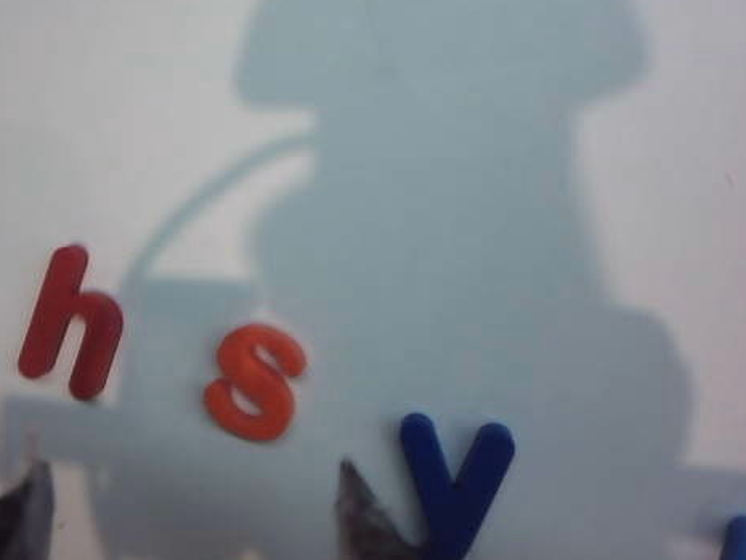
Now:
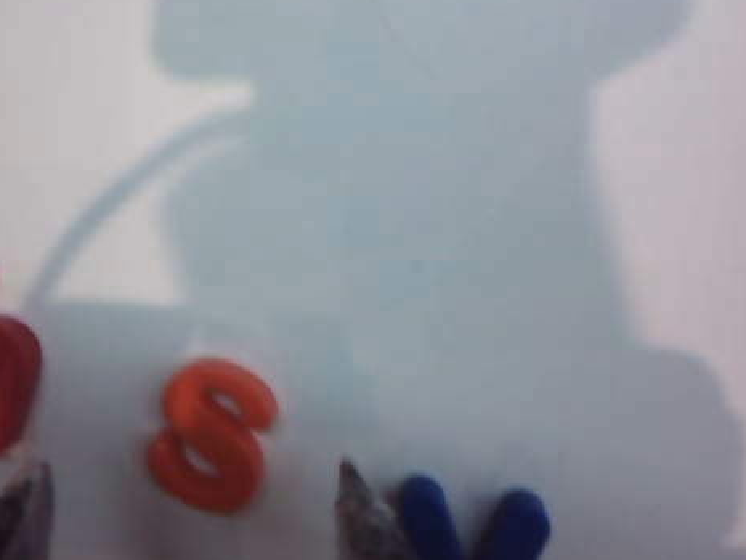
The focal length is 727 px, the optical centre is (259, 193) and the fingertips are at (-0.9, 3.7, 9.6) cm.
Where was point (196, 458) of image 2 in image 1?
[242, 401]
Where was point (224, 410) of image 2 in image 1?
[265, 364]
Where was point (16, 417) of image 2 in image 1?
[103, 371]
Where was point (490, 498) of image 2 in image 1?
[470, 428]
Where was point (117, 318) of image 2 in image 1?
[184, 294]
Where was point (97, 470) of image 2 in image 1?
[165, 410]
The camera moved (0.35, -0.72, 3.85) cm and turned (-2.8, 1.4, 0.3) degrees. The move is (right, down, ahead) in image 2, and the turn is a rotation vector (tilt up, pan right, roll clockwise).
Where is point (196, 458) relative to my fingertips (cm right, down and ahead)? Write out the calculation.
Same point in image 1: (242, 401)
Lens distortion: small
With the camera's turn undone = (242, 401) rotated by (2.8, -1.4, -0.3) degrees = (226, 363)
Disparity in y = 363 − 458 = -95 px
Pixels from centre = 363 − 193 = 170 px
Depth = (focal length × move down − pixels from centre × move ahead) ÷ disparity = (727 × (-0.72) − 170 × 3.85) ÷ (-95) = (-523.44 − 654.5) ÷ (-95) = -1177.94 ÷ (-95) = 12.4 cm
Right of the camera = (x − centre x) × depth ÷ focal length = (196 − 259) × 12.4 ÷ 727 = -1.1 cm
Down from the camera = (y − centre y) × depth ÷ focal length = (458 − 193) × 12.4 ÷ 727 = 4.5 cm
Offset = (right, down, depth) − fingertips = (-1.1, 4.5, 12.4) − (-0.9, 3.7, 9.6) = (-0.2, 0.8, 2.8) cm
Would closing now pinch that exact spot? no
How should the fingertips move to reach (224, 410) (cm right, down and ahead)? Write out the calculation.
Same point in image 1: (265, 364)
Lens distortion: small
With the camera's turn undone = (265, 364) rotated by (2.8, -1.4, -0.3) degrees = (248, 327)
Disparity in y = 327 − 410 = -83 px
Pixels from centre = 327 − 193 = 134 px
Depth = (focal length × move down − pixels from centre × move ahead) ÷ disparity = (727 × (-0.72) − 134 × 3.85) ÷ (-83) = (-523.44 − 515.9) ÷ (-83) = -1039.34 ÷ (-83) = 12.5 cm
Right of the camera = (x − centre x) × depth ÷ focal length = (224 − 259) × 12.5 ÷ 727 = -0.6 cm
Down from the camera = (y − centre y) × depth ÷ focal length = (410 − 193) × 12.5 ÷ 727 = 3.7 cm
Offset = (right, down, depth) − fingertips = (-0.6, 3.7, 12.5) − (-0.9, 3.7, 9.6) = (0.3, 0.0, 2.9) cm
Would closing now pinch that exact spot? no
